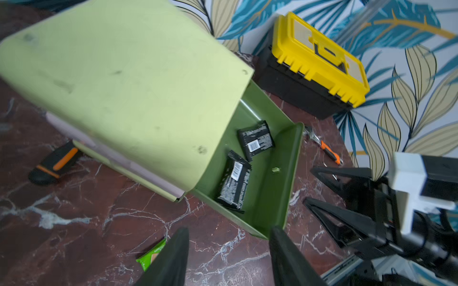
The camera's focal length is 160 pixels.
What lateral correction lines the TCP up with the black-and-orange handle located at (53, 163)?
A) 11.4 inches right
B) 11.4 inches left
Answer:
B
Would the hand remain short of the black-and-orange handle located at (53, 163) following a 3 inches forward move along its axis?
A) Yes
B) No
Answer:
A
